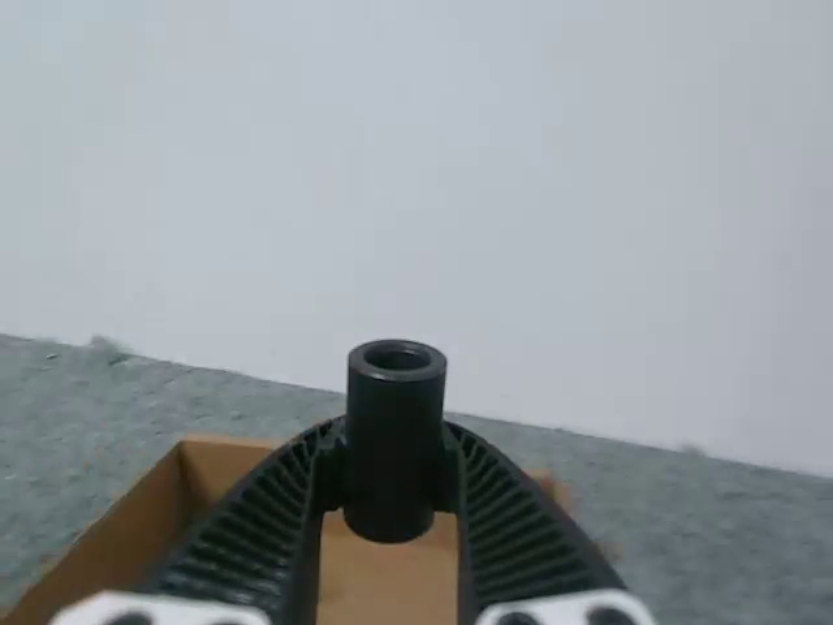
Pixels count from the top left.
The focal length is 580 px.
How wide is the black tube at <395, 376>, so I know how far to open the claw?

~2 cm

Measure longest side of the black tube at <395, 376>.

~4 cm

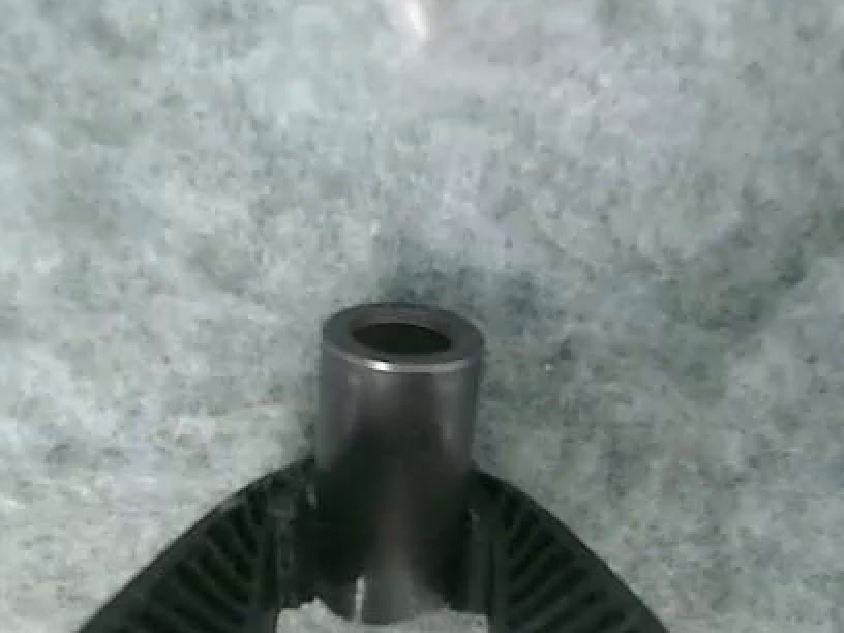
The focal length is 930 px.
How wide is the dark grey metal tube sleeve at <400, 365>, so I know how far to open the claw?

~2 cm

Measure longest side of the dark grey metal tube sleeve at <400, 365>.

~4 cm

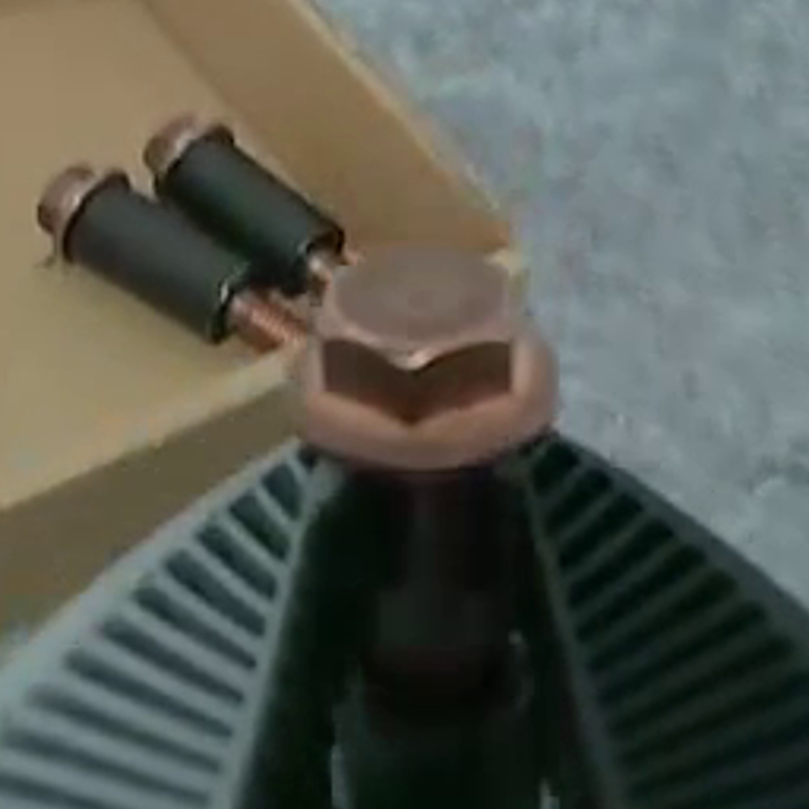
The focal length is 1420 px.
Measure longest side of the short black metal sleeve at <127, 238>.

~3 cm

